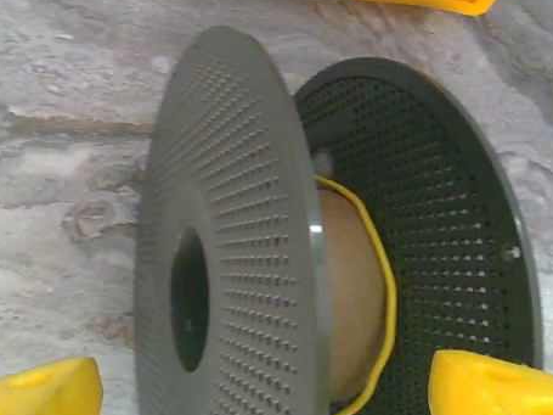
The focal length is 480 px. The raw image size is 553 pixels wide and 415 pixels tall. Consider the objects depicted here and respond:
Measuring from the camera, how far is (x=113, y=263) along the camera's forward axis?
266mm

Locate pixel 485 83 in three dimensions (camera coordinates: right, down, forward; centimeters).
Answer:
(17.0, -10.1, 39.2)

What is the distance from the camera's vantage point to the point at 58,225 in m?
0.253

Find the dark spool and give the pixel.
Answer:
(226, 273)

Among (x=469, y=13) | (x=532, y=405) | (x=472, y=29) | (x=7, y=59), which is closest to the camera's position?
(x=532, y=405)

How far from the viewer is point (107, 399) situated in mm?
266

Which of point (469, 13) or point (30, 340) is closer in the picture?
point (30, 340)

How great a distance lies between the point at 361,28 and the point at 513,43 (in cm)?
15.6

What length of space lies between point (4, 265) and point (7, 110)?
81mm

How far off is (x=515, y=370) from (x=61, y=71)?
25.3 cm

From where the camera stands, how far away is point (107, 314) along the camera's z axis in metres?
0.265

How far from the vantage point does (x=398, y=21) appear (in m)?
0.352

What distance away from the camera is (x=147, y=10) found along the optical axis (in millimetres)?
272

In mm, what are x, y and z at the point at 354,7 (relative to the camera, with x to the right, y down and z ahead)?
(54, -140, 335)

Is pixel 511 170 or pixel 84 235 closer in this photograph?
pixel 84 235

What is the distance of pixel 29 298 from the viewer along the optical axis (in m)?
0.247

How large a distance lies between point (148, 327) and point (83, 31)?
0.165m

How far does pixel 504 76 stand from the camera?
40.2cm
